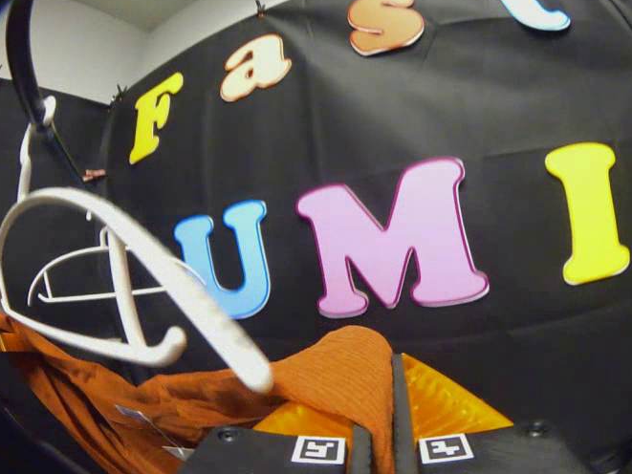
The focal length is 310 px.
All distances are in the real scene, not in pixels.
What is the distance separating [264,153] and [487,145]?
0.47m

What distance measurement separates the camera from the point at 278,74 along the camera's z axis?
2.155 feet

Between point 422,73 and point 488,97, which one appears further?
point 422,73

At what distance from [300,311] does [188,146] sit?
0.57 m

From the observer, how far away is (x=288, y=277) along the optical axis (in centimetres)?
62.4

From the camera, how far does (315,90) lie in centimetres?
60.9

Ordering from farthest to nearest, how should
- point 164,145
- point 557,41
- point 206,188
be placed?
point 164,145 → point 206,188 → point 557,41

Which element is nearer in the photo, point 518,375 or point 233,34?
point 518,375

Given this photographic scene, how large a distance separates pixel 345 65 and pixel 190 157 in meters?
0.48

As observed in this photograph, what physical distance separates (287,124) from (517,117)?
47.9 cm

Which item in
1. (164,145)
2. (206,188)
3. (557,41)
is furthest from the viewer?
(164,145)

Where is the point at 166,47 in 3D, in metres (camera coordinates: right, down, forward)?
(-0.983, -1.216, 1.320)

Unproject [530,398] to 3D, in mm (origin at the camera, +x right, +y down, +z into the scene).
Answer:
(386, 375, 405)

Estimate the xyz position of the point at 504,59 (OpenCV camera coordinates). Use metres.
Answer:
(0.359, -0.406, 0.426)

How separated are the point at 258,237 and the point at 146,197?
18.65 inches

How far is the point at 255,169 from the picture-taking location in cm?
66.7

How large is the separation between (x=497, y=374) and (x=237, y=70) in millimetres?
1026

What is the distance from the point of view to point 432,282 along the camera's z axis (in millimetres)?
488

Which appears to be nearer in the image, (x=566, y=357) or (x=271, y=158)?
(x=566, y=357)

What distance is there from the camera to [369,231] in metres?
0.54

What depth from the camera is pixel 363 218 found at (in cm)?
54.4

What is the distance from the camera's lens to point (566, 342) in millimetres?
381

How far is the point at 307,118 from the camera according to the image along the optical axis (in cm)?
61.4
